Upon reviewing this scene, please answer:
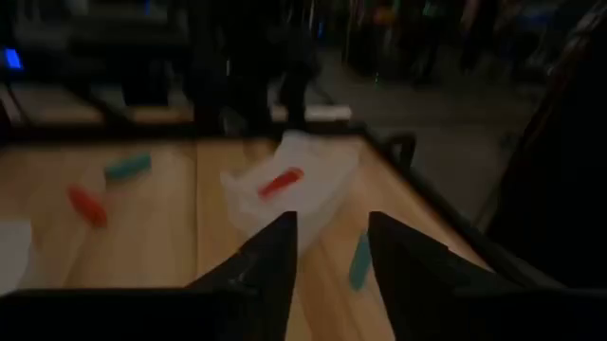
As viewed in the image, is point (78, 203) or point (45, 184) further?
point (45, 184)

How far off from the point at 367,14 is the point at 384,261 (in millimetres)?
5310

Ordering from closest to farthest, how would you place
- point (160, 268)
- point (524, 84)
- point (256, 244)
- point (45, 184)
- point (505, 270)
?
point (256, 244)
point (160, 268)
point (505, 270)
point (45, 184)
point (524, 84)

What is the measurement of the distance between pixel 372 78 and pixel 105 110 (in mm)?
4574

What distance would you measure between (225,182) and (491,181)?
99.44 inches

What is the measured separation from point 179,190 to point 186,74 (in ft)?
0.785

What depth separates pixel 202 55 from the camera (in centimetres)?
57.4

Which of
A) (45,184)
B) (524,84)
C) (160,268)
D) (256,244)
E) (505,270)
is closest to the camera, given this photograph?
(256,244)

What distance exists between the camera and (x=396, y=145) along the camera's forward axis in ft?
2.255

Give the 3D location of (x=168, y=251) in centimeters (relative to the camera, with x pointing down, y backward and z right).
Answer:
(10.0, -38.8, -17.5)

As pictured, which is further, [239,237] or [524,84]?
[524,84]

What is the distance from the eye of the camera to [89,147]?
583mm

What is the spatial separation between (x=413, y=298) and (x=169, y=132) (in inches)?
25.65

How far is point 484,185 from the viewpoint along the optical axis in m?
2.331

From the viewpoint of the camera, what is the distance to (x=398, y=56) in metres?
4.724

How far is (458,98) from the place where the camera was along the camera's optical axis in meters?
4.277

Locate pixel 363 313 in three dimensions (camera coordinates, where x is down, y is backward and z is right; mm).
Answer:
(158, -343, 65)

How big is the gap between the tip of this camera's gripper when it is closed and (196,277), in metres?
0.305

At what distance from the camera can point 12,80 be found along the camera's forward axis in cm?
63.4

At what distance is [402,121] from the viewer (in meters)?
3.298

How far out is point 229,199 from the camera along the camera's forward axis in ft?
1.315

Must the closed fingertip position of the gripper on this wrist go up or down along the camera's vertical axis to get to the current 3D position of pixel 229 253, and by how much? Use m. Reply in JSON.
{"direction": "down", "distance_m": 0.086}

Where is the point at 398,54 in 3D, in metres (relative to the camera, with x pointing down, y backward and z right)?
(-1.823, -4.714, 1.430)

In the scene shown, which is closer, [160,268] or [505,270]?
[160,268]

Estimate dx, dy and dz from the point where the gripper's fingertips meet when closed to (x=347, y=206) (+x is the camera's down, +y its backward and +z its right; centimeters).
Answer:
(3.8, -39.9, 5.8)

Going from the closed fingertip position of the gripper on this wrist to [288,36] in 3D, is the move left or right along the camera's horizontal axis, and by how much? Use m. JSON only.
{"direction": "left", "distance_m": 0.032}

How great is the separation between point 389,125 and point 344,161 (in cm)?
282.3
